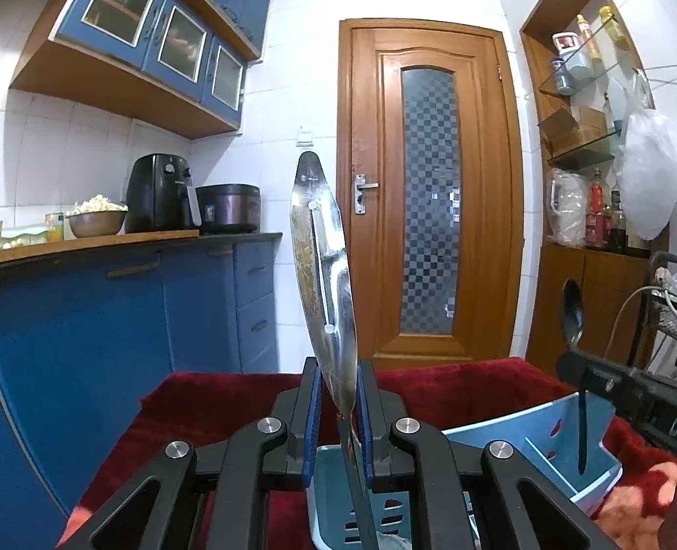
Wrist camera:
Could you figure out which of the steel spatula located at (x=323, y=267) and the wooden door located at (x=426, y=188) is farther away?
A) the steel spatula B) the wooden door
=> B
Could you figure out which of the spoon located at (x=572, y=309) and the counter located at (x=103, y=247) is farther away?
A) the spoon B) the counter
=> B
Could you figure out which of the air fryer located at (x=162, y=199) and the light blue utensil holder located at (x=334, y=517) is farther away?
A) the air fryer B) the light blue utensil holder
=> A
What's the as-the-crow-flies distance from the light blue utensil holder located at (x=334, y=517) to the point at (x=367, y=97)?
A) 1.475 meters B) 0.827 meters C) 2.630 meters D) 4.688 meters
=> A
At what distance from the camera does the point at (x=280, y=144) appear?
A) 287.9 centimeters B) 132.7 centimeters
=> B
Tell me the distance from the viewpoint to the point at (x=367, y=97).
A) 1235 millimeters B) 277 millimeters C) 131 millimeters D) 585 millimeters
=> A
